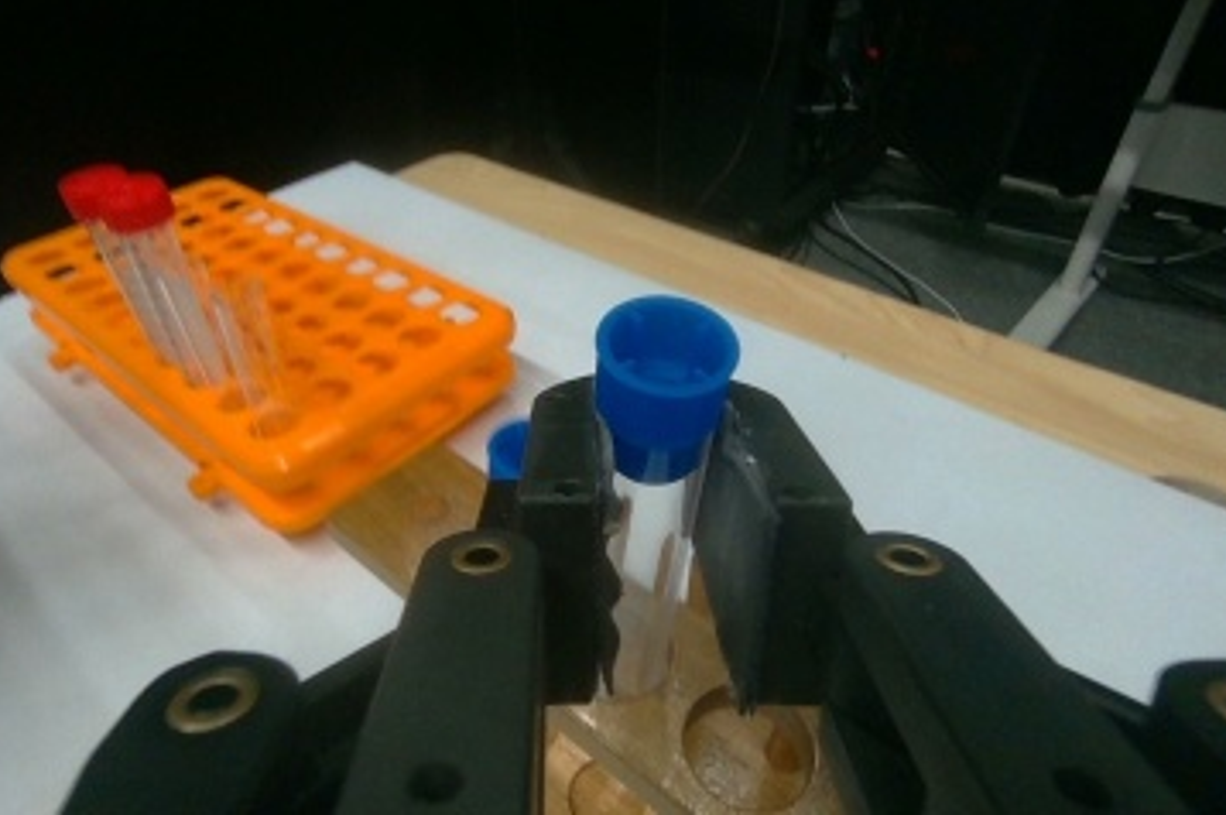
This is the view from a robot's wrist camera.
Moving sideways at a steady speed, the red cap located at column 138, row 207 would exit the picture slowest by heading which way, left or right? Right.
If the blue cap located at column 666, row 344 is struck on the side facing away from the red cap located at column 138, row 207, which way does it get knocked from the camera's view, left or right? Left.
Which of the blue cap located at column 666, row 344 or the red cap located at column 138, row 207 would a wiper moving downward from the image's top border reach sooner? The red cap.
